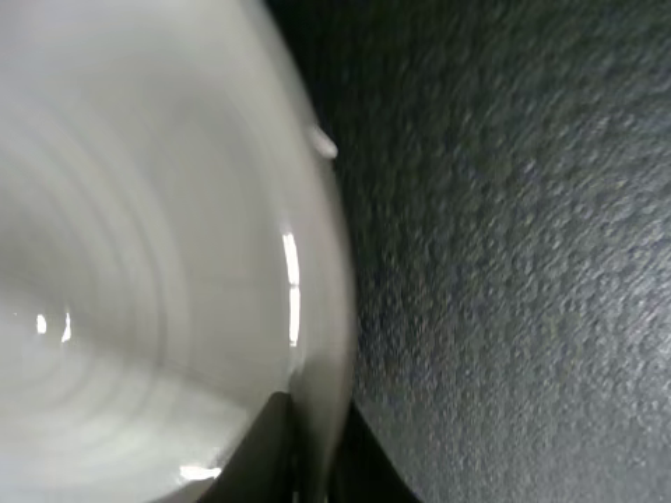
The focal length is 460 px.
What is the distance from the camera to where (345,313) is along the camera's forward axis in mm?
91

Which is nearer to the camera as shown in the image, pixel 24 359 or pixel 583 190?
pixel 583 190

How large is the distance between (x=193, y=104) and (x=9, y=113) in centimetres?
3.8

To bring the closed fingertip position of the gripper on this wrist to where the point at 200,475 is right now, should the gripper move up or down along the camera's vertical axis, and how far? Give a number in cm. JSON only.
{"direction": "down", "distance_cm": 1.9}

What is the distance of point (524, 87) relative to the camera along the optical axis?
74 mm

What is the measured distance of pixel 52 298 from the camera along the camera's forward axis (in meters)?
0.097

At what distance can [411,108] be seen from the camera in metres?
0.077

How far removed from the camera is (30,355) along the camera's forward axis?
10.3 centimetres

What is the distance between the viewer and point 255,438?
0.072m

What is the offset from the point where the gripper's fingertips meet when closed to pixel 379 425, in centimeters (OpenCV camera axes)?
(1.6, 0.5, 0.9)

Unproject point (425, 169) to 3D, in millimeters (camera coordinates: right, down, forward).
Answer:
(16, -14, 81)

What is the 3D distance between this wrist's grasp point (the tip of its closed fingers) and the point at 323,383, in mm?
8

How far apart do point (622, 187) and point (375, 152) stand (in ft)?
0.136

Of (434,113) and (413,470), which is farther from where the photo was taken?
(413,470)

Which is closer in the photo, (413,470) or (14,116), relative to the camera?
(14,116)

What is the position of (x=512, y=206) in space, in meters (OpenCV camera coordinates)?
(0.031, -0.008, 0.081)

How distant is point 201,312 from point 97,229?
0.028m

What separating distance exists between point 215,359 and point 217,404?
1.1 centimetres

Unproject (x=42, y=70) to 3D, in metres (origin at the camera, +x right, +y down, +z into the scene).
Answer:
(-0.055, -0.034, 0.081)

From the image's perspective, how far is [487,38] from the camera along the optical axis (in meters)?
0.072

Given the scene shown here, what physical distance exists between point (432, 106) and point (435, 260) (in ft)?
0.092

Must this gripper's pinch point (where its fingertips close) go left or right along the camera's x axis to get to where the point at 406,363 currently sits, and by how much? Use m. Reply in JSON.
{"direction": "right", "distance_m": 0.021}

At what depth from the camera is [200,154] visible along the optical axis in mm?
84

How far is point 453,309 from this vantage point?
9.0cm

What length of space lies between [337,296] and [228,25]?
5.3 cm
